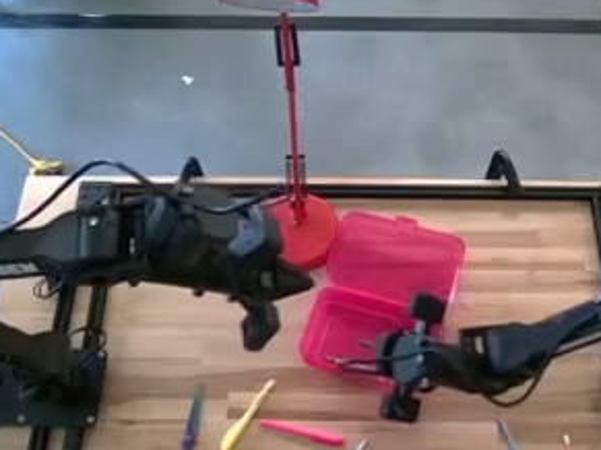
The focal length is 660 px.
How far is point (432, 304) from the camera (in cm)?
95.0
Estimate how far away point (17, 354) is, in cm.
85.4
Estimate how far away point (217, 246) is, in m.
0.71
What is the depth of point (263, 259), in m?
0.70
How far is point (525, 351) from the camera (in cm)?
78.7
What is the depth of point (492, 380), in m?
0.81
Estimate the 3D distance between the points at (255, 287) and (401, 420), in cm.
32.4
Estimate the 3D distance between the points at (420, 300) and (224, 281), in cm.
33.1
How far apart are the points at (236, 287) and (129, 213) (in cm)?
13.7
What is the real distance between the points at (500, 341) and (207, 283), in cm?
36.4
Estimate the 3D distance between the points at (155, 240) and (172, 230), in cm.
3.1
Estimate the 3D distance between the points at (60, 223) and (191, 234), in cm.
14.0
